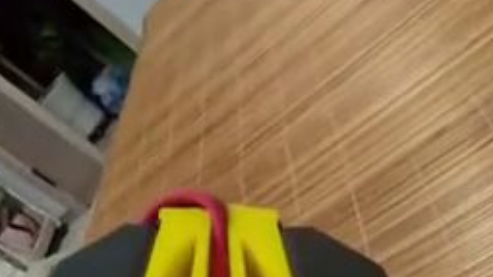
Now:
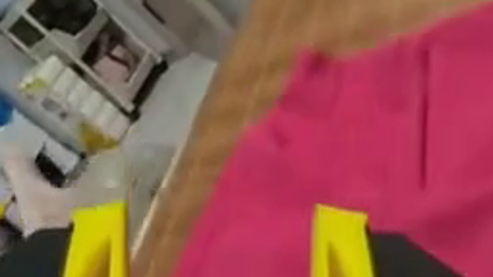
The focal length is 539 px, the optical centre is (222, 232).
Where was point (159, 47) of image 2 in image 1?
[56, 211]
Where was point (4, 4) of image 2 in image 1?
out of view
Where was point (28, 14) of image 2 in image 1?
out of view
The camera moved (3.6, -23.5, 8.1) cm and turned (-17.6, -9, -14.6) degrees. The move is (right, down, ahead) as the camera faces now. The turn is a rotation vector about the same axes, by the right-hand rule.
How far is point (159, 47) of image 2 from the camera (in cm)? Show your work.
Match in image 1: (56, 211)
Lens distortion: too large to triangulate
Depth: about 314.6 cm
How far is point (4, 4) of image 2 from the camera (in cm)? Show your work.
Match in image 1: out of view, so can't triangulate
Depth: about 273.7 cm
